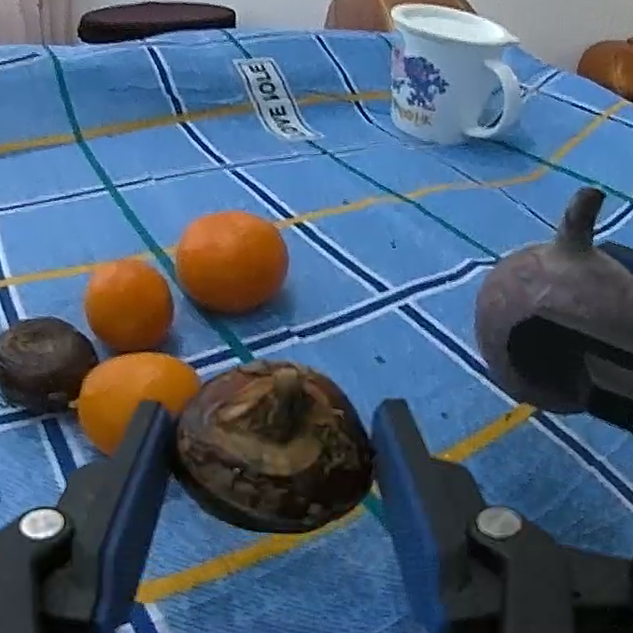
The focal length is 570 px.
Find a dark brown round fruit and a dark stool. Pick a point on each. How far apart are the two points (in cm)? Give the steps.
Dark brown round fruit: pixel (274, 447), depth ≈ 10.4 cm
Dark stool: pixel (129, 21), depth ≈ 188.3 cm
Offset across the image ≈ 106.6 cm
Depth offset = 188.3 − 10.4 = 177.9 cm
Distance = √(offset across the image² + depth offset²) = √(106.6² + 177.9²) = 207.4 cm
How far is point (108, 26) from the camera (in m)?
1.878
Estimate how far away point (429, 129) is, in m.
0.434
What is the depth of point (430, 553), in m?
0.072
